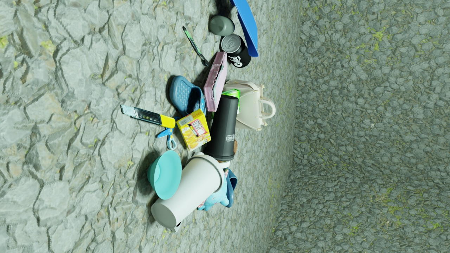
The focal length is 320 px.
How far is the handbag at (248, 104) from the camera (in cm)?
120.2
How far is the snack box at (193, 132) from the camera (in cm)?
92.0
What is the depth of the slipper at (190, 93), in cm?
90.6
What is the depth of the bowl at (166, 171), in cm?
80.7
